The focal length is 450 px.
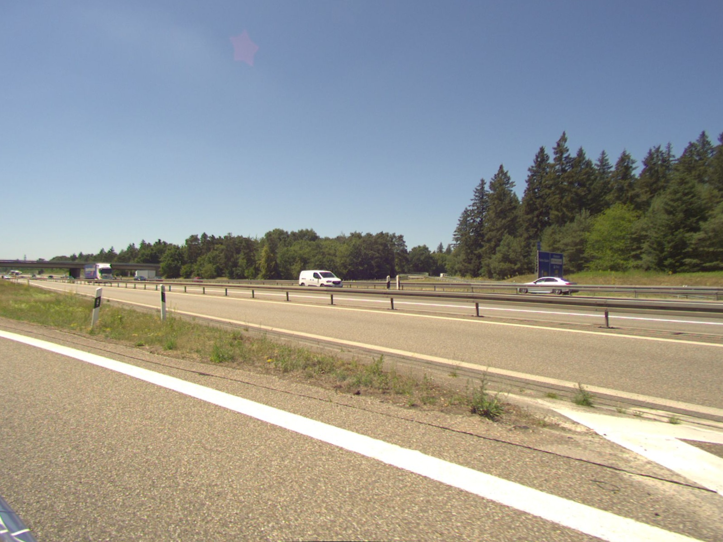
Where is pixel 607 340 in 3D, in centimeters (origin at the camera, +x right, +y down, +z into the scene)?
(512, 141, 968)

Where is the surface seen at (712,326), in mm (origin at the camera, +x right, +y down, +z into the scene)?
(9941, 1534, 13301)

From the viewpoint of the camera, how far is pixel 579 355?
7.88 metres

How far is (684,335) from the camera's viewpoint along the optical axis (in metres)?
10.9

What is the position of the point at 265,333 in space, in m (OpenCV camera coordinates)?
(-2.35, 1.47, 10.88)

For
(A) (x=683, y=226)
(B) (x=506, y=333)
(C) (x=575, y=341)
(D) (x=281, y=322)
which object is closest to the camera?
(C) (x=575, y=341)

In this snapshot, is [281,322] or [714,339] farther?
[281,322]

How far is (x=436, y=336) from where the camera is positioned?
1018 centimetres

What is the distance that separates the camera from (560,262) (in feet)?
224

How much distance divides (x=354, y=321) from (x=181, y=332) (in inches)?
211

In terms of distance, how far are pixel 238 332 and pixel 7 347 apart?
14.9ft

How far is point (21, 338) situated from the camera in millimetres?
9040

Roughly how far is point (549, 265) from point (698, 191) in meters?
35.7

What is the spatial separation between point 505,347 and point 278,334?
16.8 ft

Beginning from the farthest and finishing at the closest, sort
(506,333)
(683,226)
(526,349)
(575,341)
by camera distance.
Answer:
(683,226)
(506,333)
(575,341)
(526,349)

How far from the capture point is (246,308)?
757 inches

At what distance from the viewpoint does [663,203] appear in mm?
78574

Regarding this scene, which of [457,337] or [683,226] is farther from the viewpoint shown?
[683,226]

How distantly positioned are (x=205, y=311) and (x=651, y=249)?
8502cm

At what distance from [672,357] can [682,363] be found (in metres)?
0.49

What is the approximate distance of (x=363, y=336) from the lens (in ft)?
33.5

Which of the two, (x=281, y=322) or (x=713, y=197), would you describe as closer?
(x=281, y=322)

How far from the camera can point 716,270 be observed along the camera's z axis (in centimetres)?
7363
